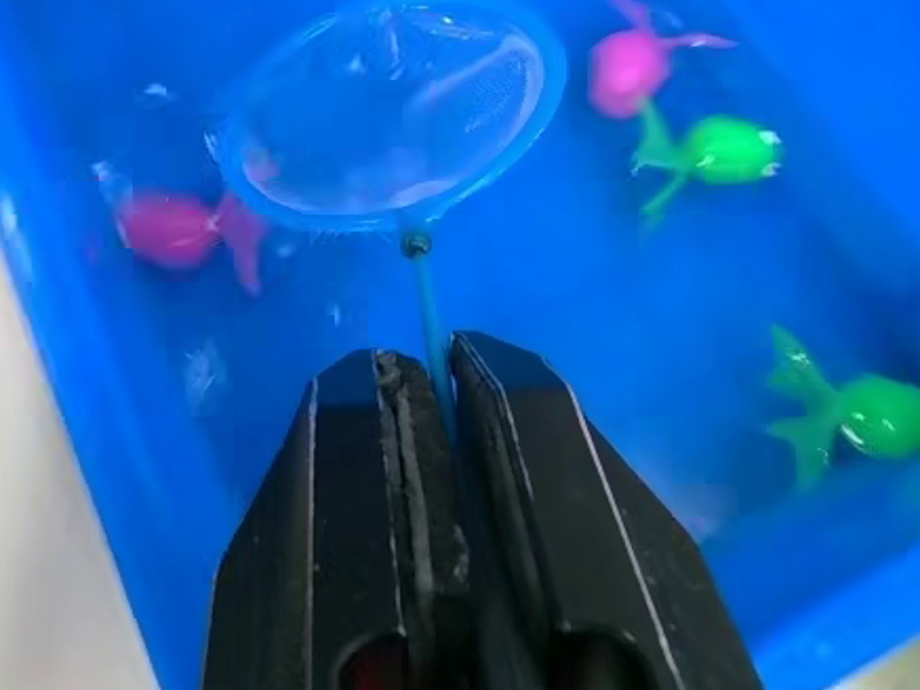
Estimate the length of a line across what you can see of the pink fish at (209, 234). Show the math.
Real size ≈ 3.5 cm
Edges: (119, 207), (260, 250)
Apparent size = √((260 − 119)² + (250 − 207)²) = 147 px
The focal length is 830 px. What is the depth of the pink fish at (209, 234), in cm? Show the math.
Depth = focal length × real size ÷ apparent size = 830 × 3.5 ÷ 147 = 19.8 cm
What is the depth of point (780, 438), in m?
0.17
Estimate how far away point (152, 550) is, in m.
0.12
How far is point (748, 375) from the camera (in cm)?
17.7
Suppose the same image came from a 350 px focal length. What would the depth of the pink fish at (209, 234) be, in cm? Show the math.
Depth = focal length × real size ÷ apparent size = 350 × 3.5 ÷ 147 = 8.3 cm
